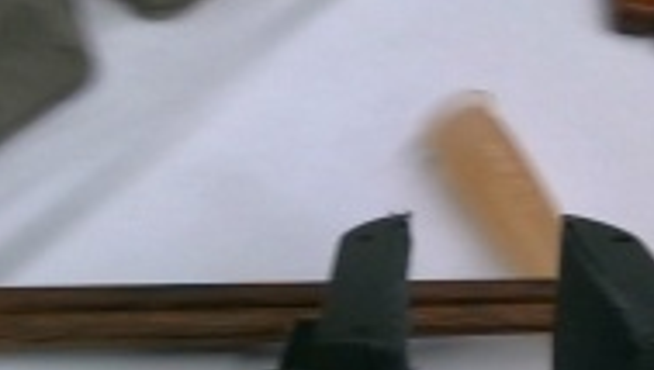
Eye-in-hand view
Give me the depth of the spot at (81, 319). Measure in cm. Use a full sentence. In this image, the depth of the spot at (81, 319) is roughly 15.2 centimetres.
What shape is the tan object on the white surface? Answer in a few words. Long, with a rounded end.
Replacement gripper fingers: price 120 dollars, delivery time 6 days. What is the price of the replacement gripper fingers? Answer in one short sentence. The replacement gripper fingers cost 120 dollars.
camera to the point at (634, 330) distance pls
Measure in cm. Use a full sentence. Along the camera's viewing axis, the point at (634, 330) is 7.0 centimetres out.
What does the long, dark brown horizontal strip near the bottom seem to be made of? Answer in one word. Wood
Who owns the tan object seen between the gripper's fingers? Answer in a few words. Can't tell from the photo.
